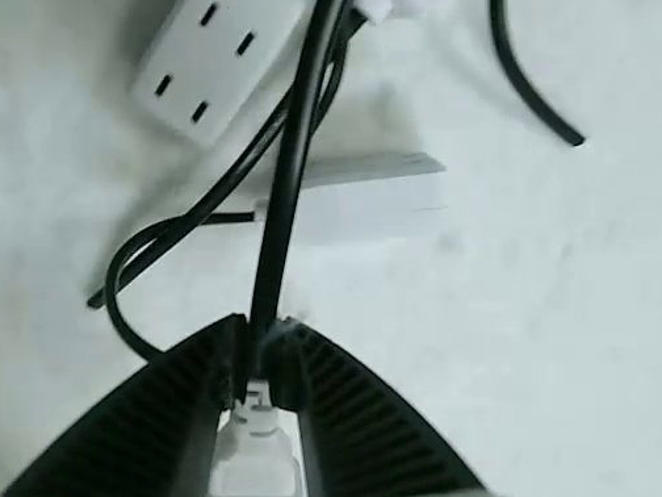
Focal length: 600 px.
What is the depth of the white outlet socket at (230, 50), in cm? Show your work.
Real size ~ 3.1 cm
Endpoints: (172, 9), (264, 75)
Size in the image = sqrt((264 - 172)**2 + (75 - 9)**2) = 113 px
Depth = focal length * real size / size in the image = 600 * 3.1 / 113 = 16.5 cm
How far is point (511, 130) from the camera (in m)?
0.193
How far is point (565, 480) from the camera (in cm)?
24.1
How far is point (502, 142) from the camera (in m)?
0.194
